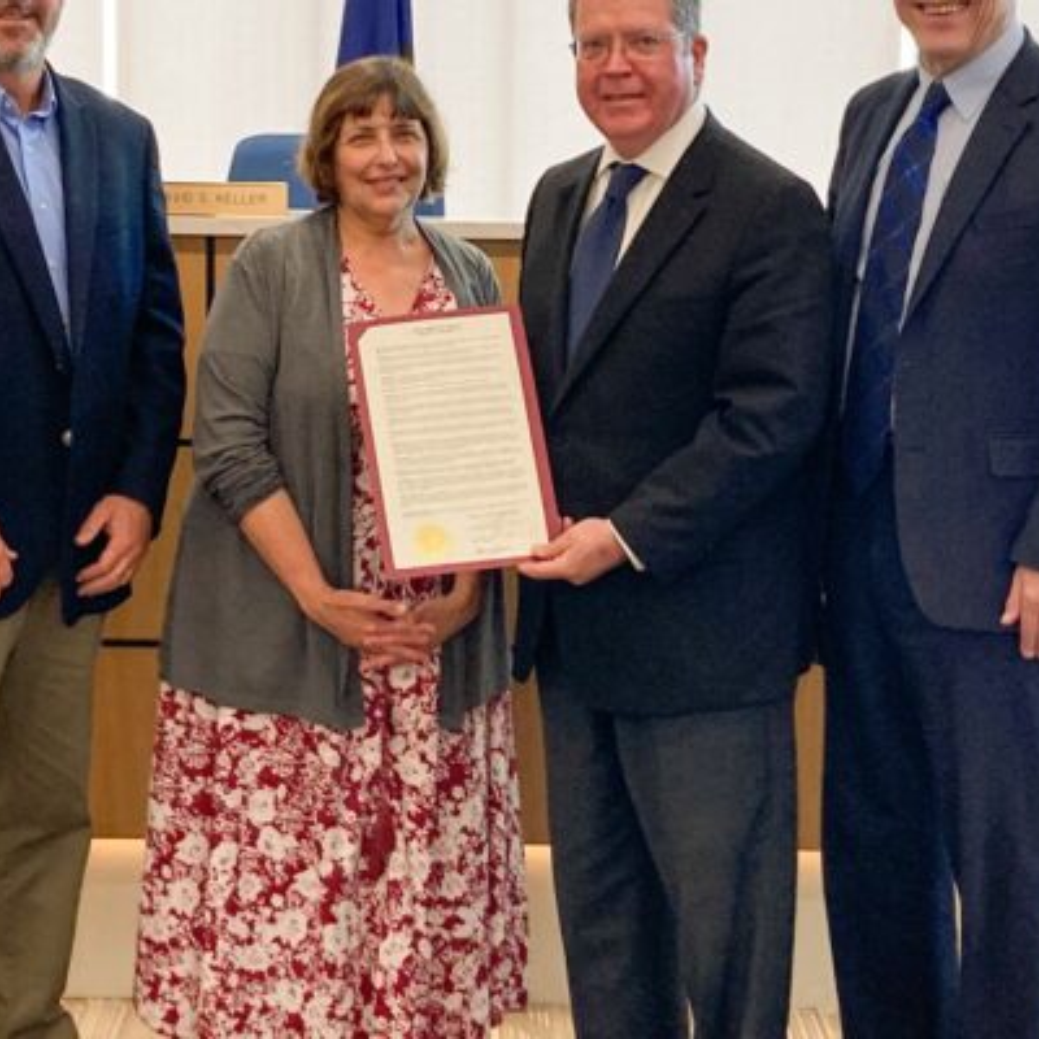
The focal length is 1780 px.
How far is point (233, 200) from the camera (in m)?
3.043
